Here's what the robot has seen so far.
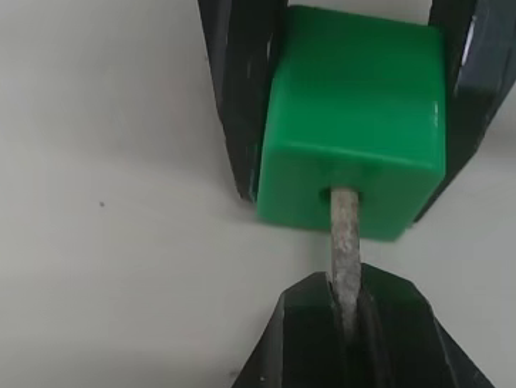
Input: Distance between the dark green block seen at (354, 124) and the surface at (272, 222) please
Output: 2.6 cm.
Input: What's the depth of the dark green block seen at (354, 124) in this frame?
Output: 8.0 cm.
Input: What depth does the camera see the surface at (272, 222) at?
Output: 9.8 cm.
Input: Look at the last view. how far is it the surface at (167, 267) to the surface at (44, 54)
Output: 5.4 cm.
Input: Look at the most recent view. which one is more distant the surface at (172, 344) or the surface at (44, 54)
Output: The surface at (44, 54).
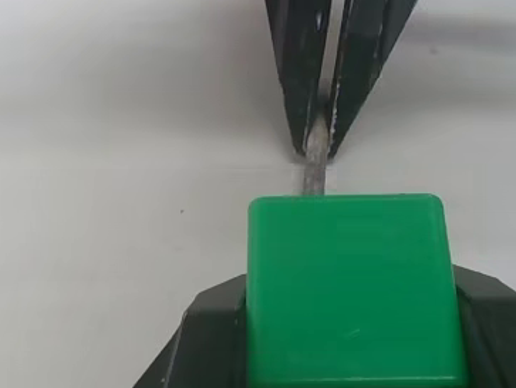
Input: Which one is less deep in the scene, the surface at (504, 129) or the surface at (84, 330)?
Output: The surface at (84, 330).
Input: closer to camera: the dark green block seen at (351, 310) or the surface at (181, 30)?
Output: The dark green block seen at (351, 310).
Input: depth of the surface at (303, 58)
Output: 11.1 cm.
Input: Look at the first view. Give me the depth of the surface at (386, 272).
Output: 8.8 cm.
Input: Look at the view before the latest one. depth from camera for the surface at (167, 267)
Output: 9.4 cm.
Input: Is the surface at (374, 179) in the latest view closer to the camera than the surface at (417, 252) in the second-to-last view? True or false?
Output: False.
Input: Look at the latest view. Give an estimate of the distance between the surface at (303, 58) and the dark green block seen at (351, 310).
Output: 5.8 cm.
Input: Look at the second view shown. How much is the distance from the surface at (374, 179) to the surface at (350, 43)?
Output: 2.9 cm.
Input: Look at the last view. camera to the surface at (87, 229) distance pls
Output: 11.4 cm.
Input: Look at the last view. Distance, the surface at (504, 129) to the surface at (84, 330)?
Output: 10.1 cm.
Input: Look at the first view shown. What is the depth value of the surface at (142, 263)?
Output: 9.4 cm.
